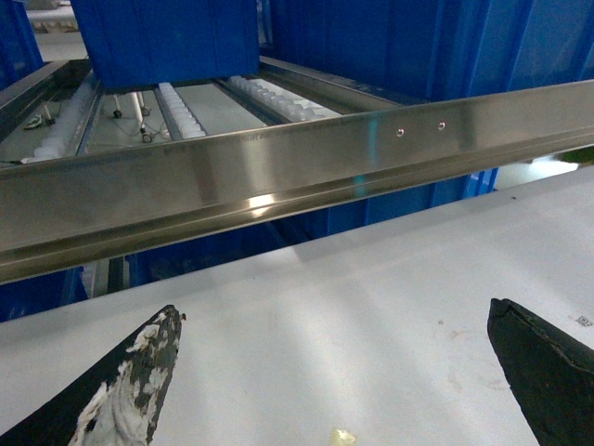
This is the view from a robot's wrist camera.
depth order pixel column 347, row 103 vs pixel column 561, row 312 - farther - pixel column 347, row 103
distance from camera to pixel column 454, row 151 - 17.9 inches
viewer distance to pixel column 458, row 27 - 15.8 inches
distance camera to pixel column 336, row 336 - 14.8 inches
